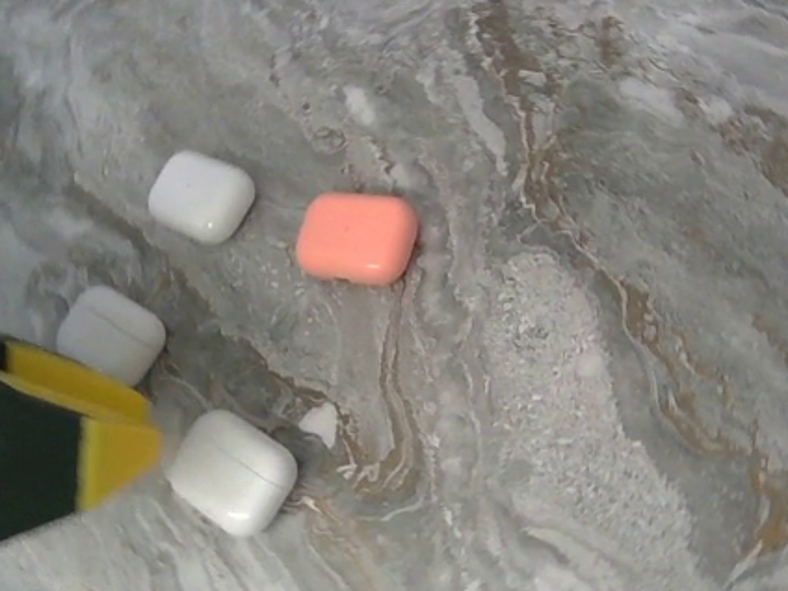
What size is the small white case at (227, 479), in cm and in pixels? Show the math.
Physical size ≈ 4.5 cm
Opposite edges: (203, 516), (260, 431)
Size in the image = √((260 − 203)² + (516 − 431)²) = 102 px
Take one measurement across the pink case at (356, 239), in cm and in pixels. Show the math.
Physical size ≈ 4.2 cm
Opposite edges: (353, 280), (361, 195)
Size in the image = √((361 − 353)² + (280 − 195)²) = 85 px
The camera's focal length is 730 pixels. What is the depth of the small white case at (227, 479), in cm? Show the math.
Distance from the camera = focal length × physical size / size in the image = 730 × 4.5 / 102 = 32.2 cm
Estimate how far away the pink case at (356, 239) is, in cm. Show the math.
Distance from the camera = focal length × physical size / size in the image = 730 × 4.2 / 85 = 36.1 cm
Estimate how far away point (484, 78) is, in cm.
38.1
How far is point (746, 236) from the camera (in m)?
0.311
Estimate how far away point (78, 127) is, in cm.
46.2
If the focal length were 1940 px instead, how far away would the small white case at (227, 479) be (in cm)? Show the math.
Distance from the camera = focal length × physical size / size in the image = 1940 × 4.5 / 102 = 85.6 cm
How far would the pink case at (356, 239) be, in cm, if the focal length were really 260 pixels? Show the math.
Distance from the camera = focal length × physical size / size in the image = 260 × 4.2 / 85 = 12.8 cm
